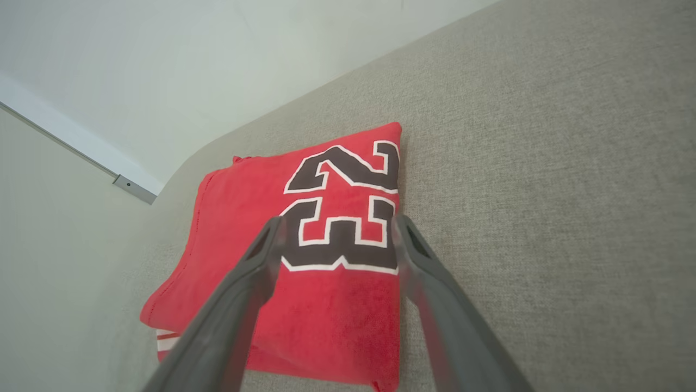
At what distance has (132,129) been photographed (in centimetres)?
86.1

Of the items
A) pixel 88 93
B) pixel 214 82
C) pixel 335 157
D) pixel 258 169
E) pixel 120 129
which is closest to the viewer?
pixel 335 157

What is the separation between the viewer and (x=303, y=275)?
5.61 inches

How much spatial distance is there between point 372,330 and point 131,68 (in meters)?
0.884

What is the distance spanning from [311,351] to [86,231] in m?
1.145

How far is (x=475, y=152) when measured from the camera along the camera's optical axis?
0.163m

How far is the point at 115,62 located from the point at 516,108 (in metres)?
0.914

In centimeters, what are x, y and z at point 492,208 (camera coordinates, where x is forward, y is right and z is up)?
(13.7, 7.5, 0.4)

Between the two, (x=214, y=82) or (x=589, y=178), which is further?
(x=214, y=82)

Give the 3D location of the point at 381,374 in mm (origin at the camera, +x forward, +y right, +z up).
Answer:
(115, 15, -69)

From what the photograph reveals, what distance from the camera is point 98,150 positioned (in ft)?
3.162

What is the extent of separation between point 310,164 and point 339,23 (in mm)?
411

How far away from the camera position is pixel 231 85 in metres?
0.627

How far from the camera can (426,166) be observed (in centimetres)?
17.8

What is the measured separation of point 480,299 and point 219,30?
66.0cm

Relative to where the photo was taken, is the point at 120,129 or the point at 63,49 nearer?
the point at 63,49

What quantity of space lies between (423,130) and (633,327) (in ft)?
0.523

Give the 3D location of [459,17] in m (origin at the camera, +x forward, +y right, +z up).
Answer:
(0.412, 0.175, 0.313)

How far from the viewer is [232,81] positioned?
24.34 inches

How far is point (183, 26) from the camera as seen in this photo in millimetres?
540

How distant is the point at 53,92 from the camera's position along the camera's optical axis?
31.94 inches

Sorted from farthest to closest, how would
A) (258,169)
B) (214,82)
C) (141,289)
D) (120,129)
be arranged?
(120,129)
(214,82)
(141,289)
(258,169)
